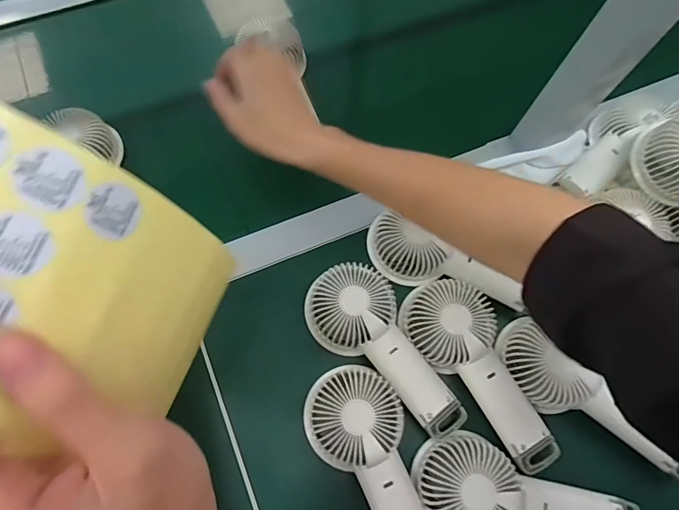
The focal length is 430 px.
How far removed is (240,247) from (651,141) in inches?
16.96

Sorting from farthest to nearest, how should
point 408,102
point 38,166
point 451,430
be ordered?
point 408,102
point 451,430
point 38,166

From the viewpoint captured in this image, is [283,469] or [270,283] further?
[270,283]

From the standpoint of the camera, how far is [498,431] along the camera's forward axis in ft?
1.270

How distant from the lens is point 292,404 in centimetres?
41.6

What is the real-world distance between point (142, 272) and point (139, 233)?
17 mm

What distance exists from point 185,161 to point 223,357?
22.4cm

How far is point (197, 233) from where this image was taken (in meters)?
0.216

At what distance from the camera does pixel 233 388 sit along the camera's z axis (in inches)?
16.01

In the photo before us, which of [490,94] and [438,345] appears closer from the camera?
[438,345]

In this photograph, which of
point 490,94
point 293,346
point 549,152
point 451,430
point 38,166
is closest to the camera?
point 38,166

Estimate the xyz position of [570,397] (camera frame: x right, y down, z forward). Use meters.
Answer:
(0.200, 0.124, 0.383)

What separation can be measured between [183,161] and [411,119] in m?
0.544

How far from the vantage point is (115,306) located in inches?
6.71

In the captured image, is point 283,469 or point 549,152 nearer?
point 283,469

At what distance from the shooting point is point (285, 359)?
0.432m

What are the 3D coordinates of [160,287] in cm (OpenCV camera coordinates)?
(-8.4, 1.5, 19.7)

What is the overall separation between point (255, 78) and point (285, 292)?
0.699ft

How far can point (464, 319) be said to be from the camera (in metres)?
0.401

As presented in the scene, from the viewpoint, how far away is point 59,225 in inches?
6.04

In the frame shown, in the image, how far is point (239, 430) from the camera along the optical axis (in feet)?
1.289

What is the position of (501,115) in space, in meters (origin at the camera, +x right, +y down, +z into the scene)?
(0.286, -0.246, 0.774)

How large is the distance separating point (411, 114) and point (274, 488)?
72.5cm
